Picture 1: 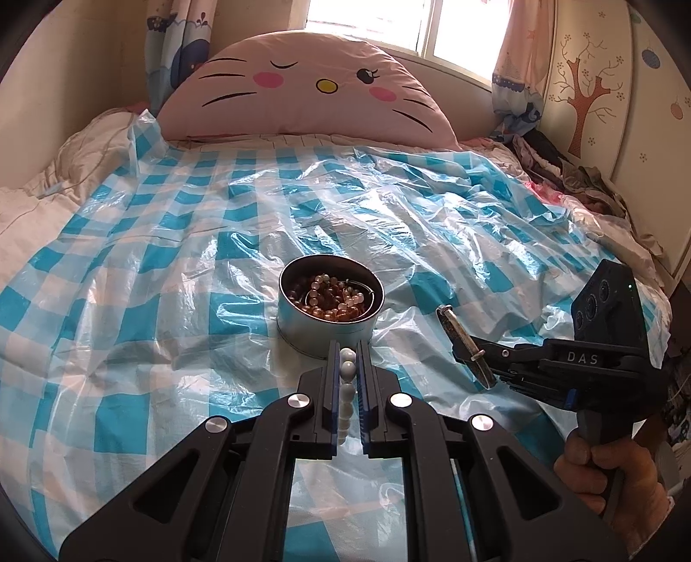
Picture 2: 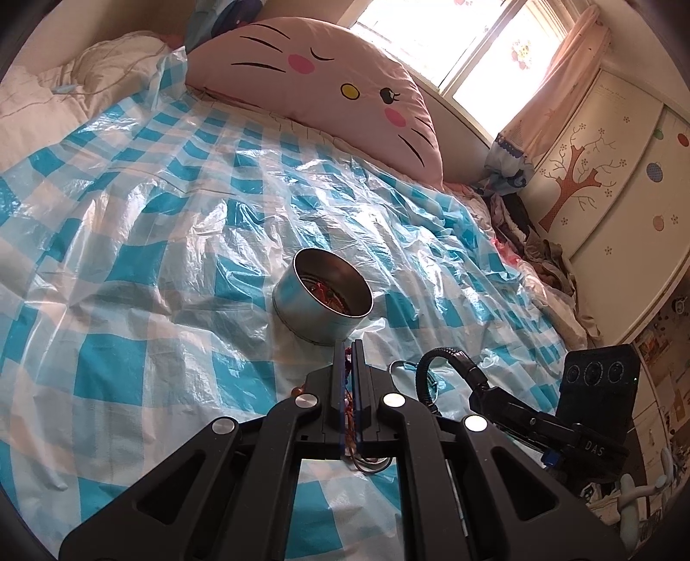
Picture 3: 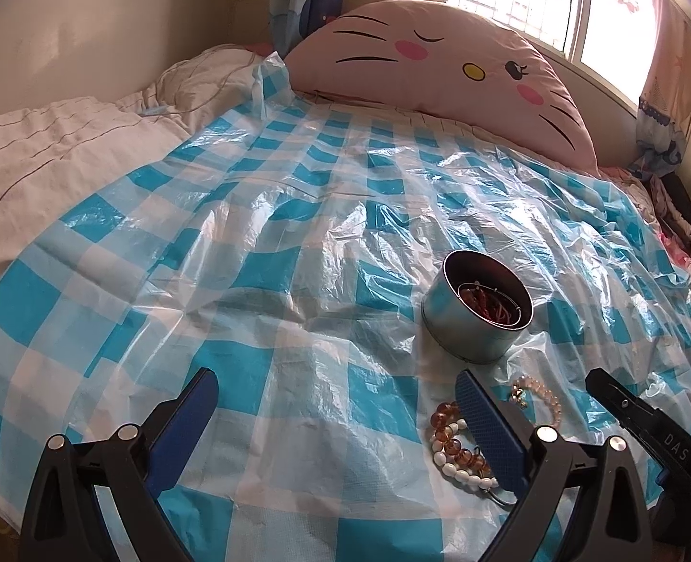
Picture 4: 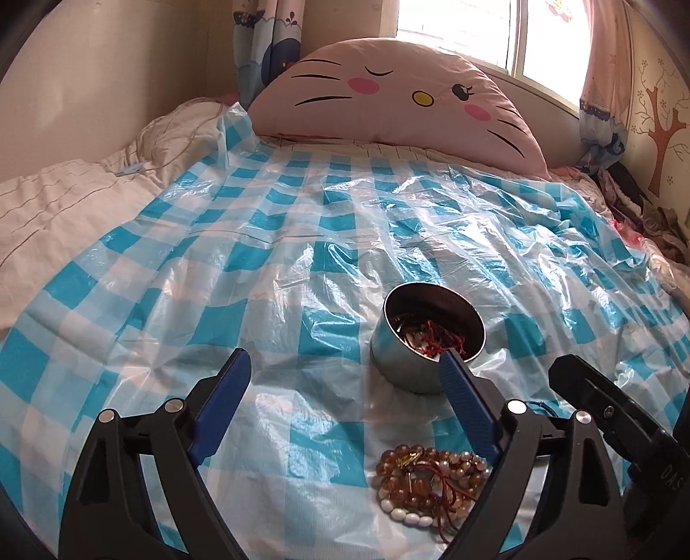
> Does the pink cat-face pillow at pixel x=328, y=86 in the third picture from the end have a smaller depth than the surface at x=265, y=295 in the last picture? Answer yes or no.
no
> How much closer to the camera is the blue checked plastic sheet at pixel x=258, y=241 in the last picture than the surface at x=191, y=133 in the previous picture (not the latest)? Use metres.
0.119 m
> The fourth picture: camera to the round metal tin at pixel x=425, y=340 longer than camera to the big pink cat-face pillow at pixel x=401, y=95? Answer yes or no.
no
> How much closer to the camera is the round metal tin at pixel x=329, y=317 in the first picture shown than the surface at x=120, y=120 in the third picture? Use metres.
0.084 m
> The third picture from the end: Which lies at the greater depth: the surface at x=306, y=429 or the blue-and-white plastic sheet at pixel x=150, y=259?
the blue-and-white plastic sheet at pixel x=150, y=259
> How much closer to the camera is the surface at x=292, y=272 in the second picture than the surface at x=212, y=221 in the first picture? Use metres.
0.099 m
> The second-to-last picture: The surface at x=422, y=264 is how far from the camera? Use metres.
0.304 m
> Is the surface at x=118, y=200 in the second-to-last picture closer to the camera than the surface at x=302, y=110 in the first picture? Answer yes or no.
yes
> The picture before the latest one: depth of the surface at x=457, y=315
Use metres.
0.220 m
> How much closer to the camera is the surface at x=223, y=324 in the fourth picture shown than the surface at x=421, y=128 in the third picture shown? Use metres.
0.498 m
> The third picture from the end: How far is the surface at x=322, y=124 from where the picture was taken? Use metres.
0.803 m
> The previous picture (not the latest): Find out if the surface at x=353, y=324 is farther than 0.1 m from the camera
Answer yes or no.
yes
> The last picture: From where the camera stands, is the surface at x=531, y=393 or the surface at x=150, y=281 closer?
the surface at x=531, y=393
